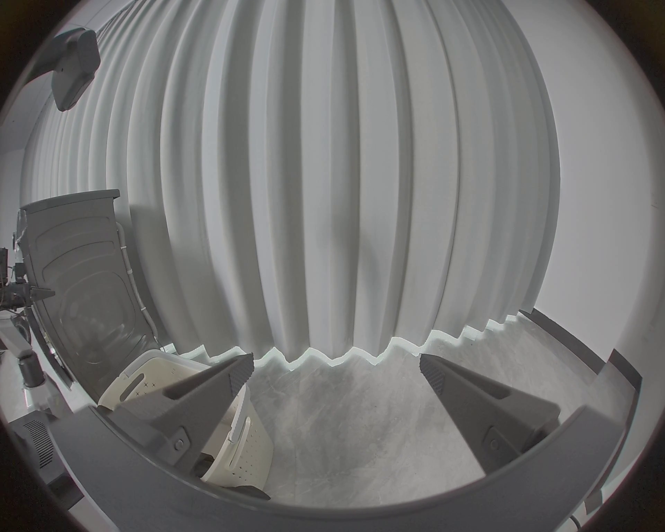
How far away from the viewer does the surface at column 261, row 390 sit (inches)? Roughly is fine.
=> 25 inches.
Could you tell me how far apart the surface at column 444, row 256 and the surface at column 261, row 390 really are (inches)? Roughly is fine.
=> 36 inches.
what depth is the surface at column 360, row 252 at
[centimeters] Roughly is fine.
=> 68 centimeters.
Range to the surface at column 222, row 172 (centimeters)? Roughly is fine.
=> 49 centimeters.
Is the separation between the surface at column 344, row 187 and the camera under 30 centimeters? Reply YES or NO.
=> NO.
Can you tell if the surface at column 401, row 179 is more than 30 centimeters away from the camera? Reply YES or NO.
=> YES.
